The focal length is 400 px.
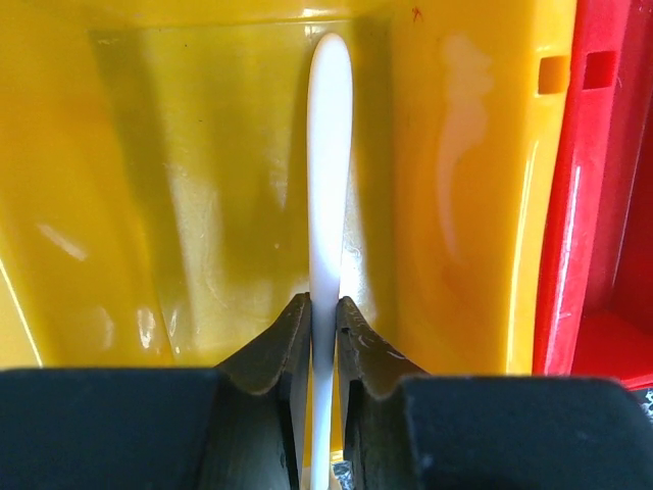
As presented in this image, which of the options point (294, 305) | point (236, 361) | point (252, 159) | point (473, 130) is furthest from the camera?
point (252, 159)

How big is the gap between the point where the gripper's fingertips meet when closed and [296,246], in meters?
0.026

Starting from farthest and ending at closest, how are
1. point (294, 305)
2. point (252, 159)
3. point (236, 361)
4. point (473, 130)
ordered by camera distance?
1. point (252, 159)
2. point (294, 305)
3. point (473, 130)
4. point (236, 361)

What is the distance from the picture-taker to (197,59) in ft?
0.427

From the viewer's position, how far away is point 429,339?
0.502 ft

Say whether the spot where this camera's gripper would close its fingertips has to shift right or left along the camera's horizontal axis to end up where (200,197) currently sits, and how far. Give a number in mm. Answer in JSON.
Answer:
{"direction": "left", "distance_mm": 45}

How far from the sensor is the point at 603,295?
204mm

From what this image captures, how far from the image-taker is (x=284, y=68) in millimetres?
137

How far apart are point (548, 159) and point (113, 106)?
0.129 m

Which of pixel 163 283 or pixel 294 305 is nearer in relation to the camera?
pixel 294 305

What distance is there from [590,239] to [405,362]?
2.20 inches

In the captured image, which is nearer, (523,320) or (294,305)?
(523,320)

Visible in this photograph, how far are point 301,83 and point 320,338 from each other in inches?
3.50

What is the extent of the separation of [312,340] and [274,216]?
0.165ft

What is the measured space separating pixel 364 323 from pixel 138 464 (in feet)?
0.273

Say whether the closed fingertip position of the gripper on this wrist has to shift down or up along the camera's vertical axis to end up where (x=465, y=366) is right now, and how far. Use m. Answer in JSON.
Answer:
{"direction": "down", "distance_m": 0.019}

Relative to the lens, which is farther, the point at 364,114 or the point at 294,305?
the point at 364,114

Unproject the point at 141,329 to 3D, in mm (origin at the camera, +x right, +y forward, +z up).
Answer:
(-65, 139, -28)

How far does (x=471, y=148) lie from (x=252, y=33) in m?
0.082

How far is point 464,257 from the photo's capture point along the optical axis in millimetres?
118

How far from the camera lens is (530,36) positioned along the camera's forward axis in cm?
7.9

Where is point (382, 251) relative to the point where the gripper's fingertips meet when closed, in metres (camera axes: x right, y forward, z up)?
(0.025, 0.020, 0.018)

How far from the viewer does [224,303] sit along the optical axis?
0.163 meters

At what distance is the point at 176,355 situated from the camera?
16.5cm

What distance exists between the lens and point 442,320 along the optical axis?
14.0 centimetres

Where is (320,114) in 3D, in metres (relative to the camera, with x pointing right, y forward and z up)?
(-0.002, 0.129, 0.044)

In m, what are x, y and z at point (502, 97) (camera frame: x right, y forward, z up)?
(0.039, 0.089, 0.034)
